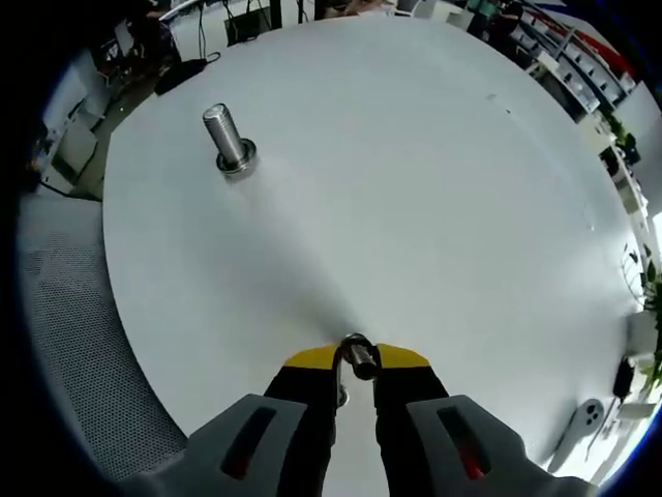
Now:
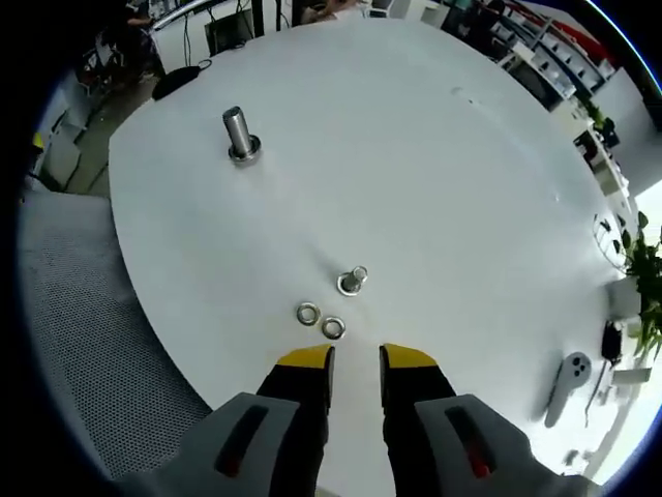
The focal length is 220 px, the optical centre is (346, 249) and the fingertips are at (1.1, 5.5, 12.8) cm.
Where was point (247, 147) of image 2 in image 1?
[239, 154]
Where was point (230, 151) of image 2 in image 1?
[218, 160]
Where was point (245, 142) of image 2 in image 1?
[235, 148]
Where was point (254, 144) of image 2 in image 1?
[248, 149]
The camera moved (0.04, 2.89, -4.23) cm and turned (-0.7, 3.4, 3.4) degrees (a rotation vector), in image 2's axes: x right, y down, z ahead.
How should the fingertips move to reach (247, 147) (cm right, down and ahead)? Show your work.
Same point in image 1: (239, 154)
Lens distortion: significant, but it mostly cancels in the depth
Corrected for the turn = (239, 154) rotated by (0.7, -3.4, -3.4) degrees = (216, 155)
Shift in x = 216 - 247 = -31 px
Pixels from centre = 216 - 346 = -130 px
Depth = (focal length * move right - pixels from centre * move ahead) / shift = (220 * 0.04 - (-130) * (-4.23)) / (-31) = (8.8 - 549.9) / (-31) = -541.1 / (-31) = 17.5 cm
Right of the camera ~ -9.3 cm
Down from the camera ~ -9.6 cm
From the fingertips = (right, down, depth) - fingertips = (-9.3, -9.6, 17.5) - (1.1, 5.5, 12.8) = (-10.4, -15.1, 4.7) cm
Would closing now pinch that exact spot? no
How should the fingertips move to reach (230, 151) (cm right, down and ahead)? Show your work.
Same point in image 1: (218, 160)
Lens distortion: significant, but it mostly cancels in the depth
Corrected for the turn = (218, 160) rotated by (0.7, -3.4, -3.4) degrees = (194, 162)
Shift in x = 194 - 230 = -36 px
Pixels from centre = 194 - 346 = -152 px
Depth = (focal length * move right - pixels from centre * move ahead) / shift = (220 * 0.04 - (-152) * (-4.23)) / (-36) = (8.8 - 642.96) / (-36) = -634.16 / (-36) = 17.6 cm
Right of the camera ~ -11.4 cm
Down from the camera ~ -9.5 cm
From the fingertips = (right, down, depth) - fingertips = (-11.4, -9.5, 17.6) - (1.1, 5.5, 12.8) = (-12.5, -15.0, 4.8) cm
Would closing now pinch that exact spot? no
